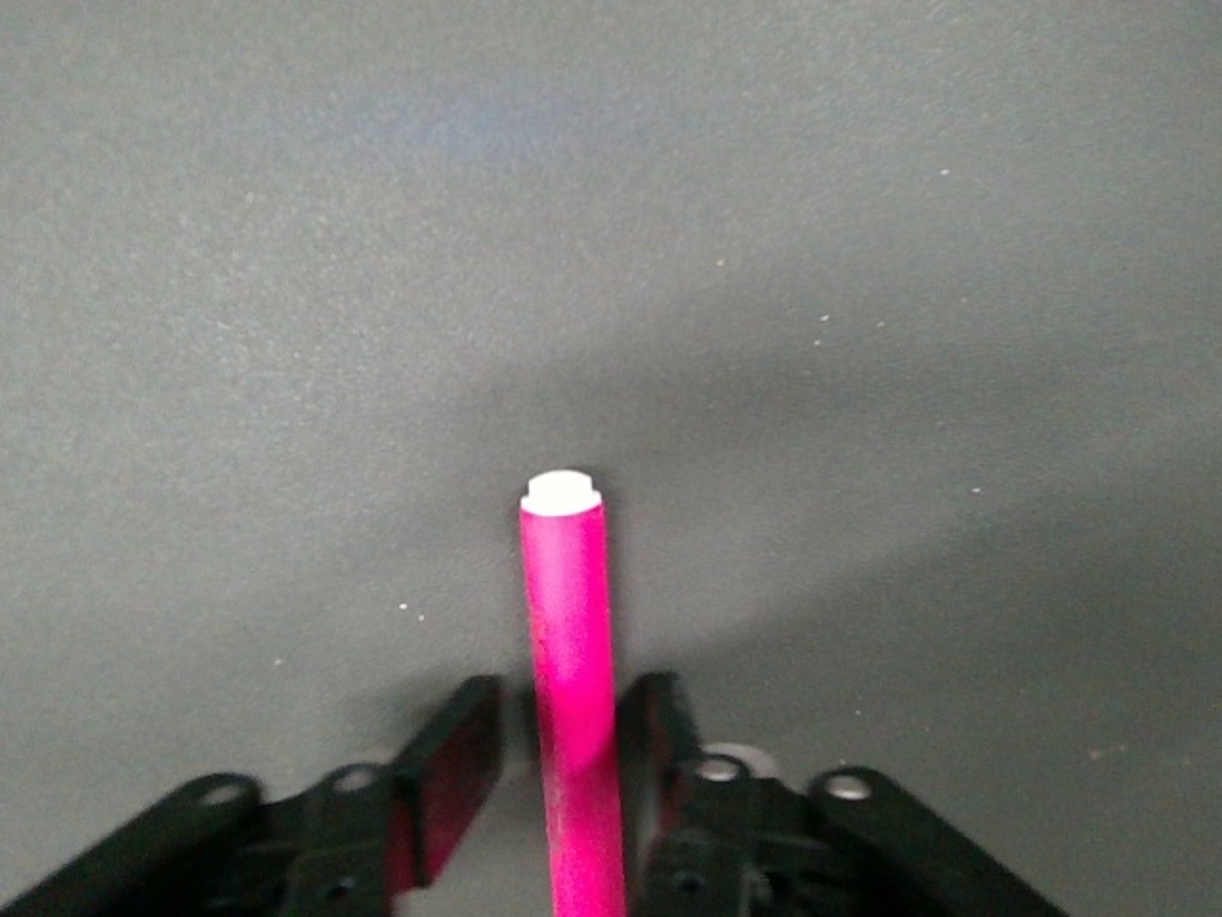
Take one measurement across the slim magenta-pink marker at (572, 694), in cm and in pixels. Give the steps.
Real size ≈ 1.6 cm
Opposite edges: (535, 696), (613, 692)
Apparent size = √((613 - 535)² + (696 - 692)²) = 78 px
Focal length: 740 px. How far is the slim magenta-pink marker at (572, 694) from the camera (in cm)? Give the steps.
Distance from the camera = focal length · real size / apparent size = 740 · 1.6 / 78 = 15.2 cm
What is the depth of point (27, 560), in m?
0.145
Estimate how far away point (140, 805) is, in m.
0.155
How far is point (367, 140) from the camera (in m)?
0.136
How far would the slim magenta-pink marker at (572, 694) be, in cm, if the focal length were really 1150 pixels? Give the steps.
Distance from the camera = focal length · real size / apparent size = 1150 · 1.6 / 78 = 23.6 cm
